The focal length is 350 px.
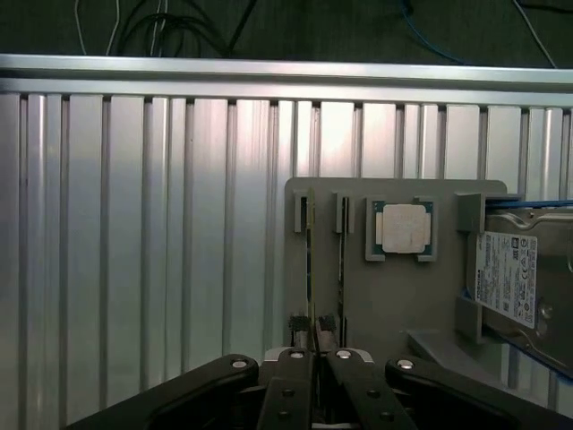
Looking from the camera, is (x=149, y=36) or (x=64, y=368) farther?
(x=149, y=36)

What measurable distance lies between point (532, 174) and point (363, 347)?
23.1 centimetres

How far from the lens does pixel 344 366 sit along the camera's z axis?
0.326ft

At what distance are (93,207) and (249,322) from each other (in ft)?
0.611

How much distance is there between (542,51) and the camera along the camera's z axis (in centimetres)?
119.0

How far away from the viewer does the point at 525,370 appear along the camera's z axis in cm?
34.0

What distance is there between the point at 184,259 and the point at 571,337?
29.7 centimetres

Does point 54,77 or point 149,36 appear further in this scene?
point 149,36

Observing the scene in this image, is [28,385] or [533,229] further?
[28,385]

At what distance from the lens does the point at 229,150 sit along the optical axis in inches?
13.33

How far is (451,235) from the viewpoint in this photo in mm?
327

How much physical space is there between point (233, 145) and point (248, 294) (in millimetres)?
143

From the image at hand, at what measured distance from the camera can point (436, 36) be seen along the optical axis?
1173 millimetres

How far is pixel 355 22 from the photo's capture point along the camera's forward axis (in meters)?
1.173

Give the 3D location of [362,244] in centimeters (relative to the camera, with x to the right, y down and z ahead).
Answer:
(7.1, 2.3, 32.6)

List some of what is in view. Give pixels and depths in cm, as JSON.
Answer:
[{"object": "hard drive", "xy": [515, 277], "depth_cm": 25.2}, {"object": "CPU", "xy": [401, 227], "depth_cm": 31.4}, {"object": "grey parts holder", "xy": [394, 305], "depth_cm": 32.9}]

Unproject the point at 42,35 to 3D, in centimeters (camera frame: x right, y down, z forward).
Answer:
(-84.3, -63.8, 120.9)

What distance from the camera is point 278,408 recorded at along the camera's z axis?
0.253 feet
